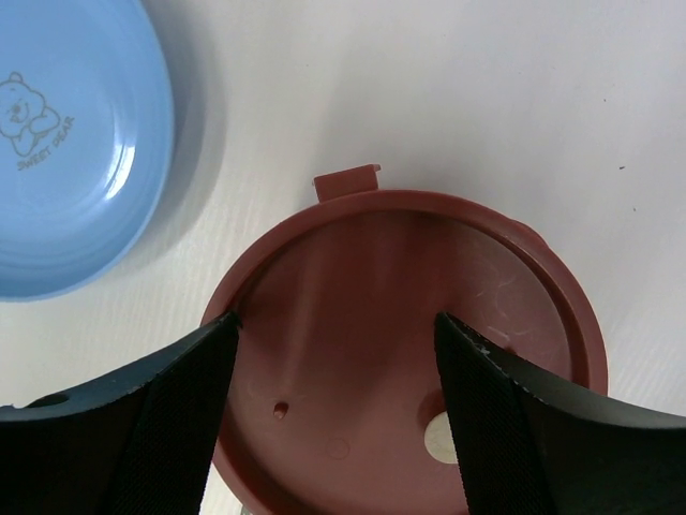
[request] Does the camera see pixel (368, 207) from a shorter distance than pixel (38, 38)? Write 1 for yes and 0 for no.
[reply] 1
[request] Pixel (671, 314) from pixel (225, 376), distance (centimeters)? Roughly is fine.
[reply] 24 centimetres
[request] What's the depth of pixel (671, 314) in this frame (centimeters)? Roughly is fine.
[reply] 23 centimetres
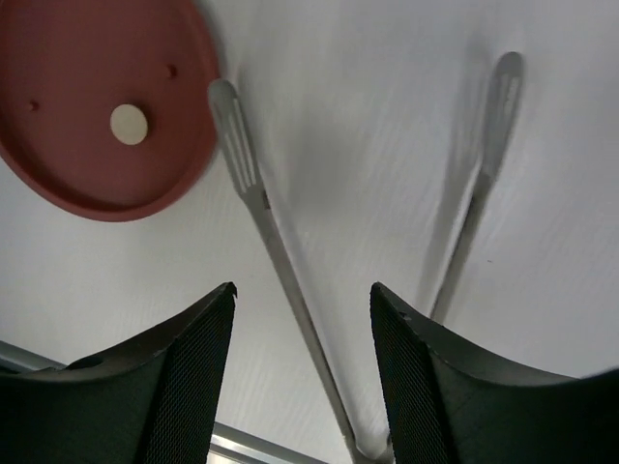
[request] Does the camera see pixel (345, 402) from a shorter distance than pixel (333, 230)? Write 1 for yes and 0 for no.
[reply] 0
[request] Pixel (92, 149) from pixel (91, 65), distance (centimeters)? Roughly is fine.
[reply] 4 centimetres
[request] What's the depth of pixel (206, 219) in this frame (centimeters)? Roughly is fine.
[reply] 22 centimetres
